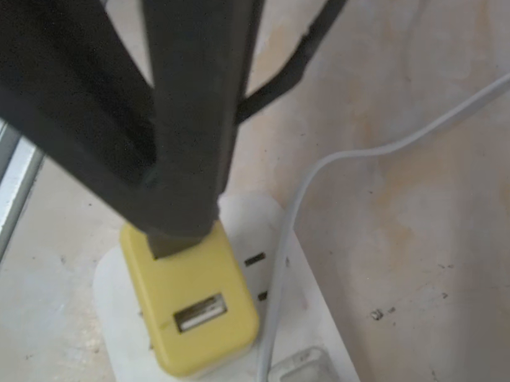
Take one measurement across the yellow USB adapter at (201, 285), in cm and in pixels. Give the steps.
True size ≈ 2.6 cm
Edges: (140, 305), (242, 273)
Size in the image = √((242 - 140)² + (305 - 273)²) = 107 px
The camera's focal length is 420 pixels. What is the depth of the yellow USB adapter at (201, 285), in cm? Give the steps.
Distance from the camera = focal length × true size / size in the image = 420 × 2.6 / 107 = 10.2 cm
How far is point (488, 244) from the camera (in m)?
0.18
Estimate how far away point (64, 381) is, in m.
0.16
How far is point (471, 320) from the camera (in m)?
0.17
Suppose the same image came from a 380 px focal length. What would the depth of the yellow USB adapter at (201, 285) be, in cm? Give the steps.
Distance from the camera = focal length × true size / size in the image = 380 × 2.6 / 107 = 9.2 cm
